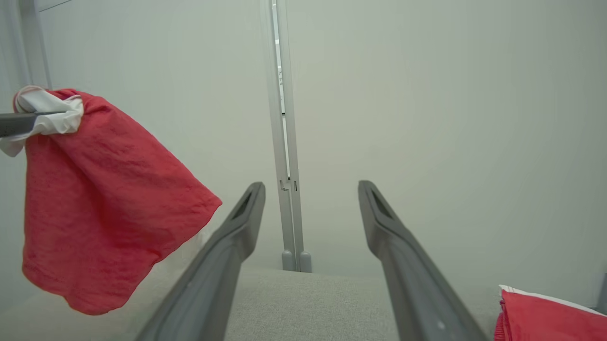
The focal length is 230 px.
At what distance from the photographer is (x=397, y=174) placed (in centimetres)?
71.5

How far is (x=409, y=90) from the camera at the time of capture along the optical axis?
26.38 inches

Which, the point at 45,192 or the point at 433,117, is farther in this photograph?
the point at 433,117

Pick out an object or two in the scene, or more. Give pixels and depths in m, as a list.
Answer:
- garment (95,190): 0.277 m

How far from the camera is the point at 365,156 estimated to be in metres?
0.730

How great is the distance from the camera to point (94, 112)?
0.268 metres

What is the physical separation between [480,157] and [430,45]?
1.122 feet

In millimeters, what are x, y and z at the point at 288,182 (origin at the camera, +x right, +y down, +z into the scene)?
(-53, 44, 810)

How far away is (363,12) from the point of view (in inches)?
26.11

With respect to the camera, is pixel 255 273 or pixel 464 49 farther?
pixel 464 49

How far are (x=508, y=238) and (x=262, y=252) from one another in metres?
0.788

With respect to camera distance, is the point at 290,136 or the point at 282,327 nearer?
the point at 282,327

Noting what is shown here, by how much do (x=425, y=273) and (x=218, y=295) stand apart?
59mm

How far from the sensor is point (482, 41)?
608 millimetres

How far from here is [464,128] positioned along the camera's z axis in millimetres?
652

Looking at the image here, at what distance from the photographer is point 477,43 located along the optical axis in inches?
24.10

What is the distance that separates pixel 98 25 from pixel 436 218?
1420 mm

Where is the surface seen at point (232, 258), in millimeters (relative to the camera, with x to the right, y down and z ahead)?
(-23, 29, 77)
